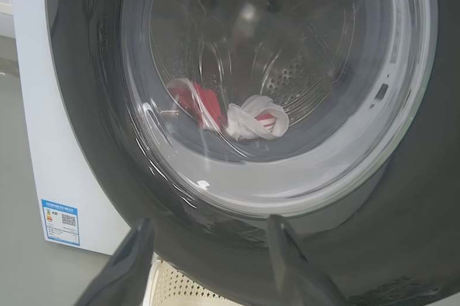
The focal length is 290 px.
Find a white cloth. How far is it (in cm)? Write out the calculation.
Position in the image: (253, 124)
Opposite edges: (227, 118), (287, 117)
Apparent span = √((287 - 227)² + (118 - 117)²) = 60 px
Physical span ≈ 9.8 cm
Depth = focal length × physical span / apparent span = 290 × 9.8 / 60 = 47.4 cm
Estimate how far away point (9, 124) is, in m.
0.909
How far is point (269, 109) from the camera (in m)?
0.468
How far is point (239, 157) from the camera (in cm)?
45.3
